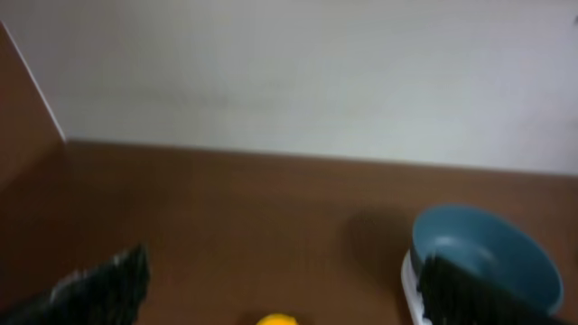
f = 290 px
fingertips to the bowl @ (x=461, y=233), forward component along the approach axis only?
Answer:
281 mm
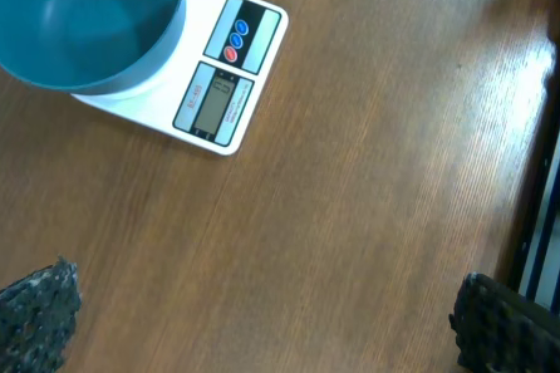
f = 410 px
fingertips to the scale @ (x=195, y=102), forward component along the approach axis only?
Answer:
283 mm
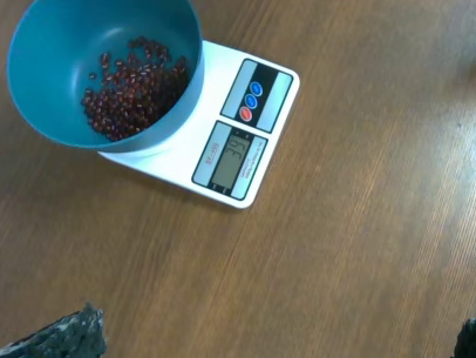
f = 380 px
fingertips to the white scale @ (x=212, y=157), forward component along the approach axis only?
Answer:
284 mm
